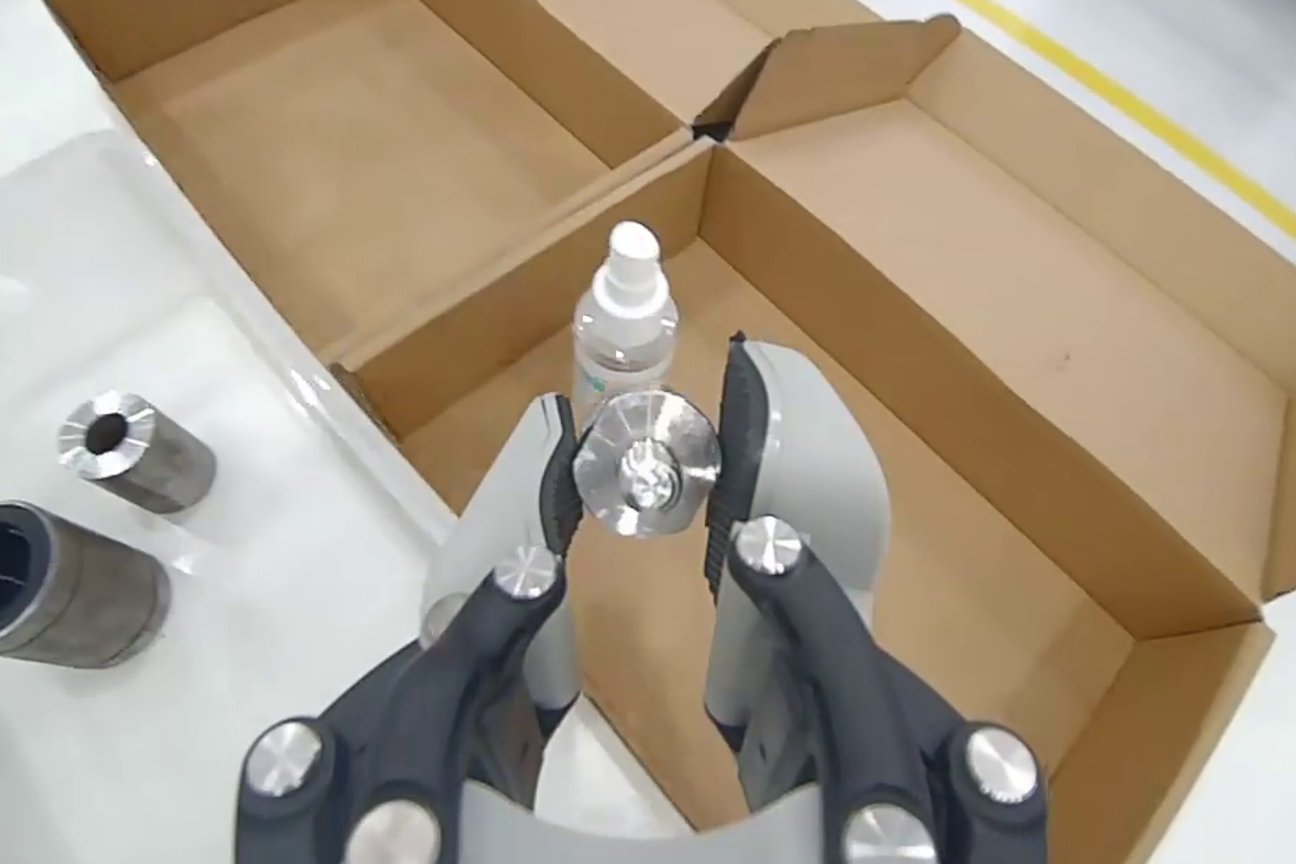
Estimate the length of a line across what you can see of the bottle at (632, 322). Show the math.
Real size ≈ 3.8 cm
Edges: (572, 322), (677, 322)
Size in the image = 677 - 572 = 105 px
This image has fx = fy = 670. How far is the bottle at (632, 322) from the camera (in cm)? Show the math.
Distance from the camera = focal length × real size / size in the image = 670 × 3.8 / 105 = 24.2 cm
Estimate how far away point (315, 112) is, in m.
0.403
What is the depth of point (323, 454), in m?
0.313
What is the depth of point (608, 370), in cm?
24.9
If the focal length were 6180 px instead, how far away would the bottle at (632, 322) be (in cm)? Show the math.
Distance from the camera = focal length × real size / size in the image = 6180 × 3.8 / 105 = 223.7 cm
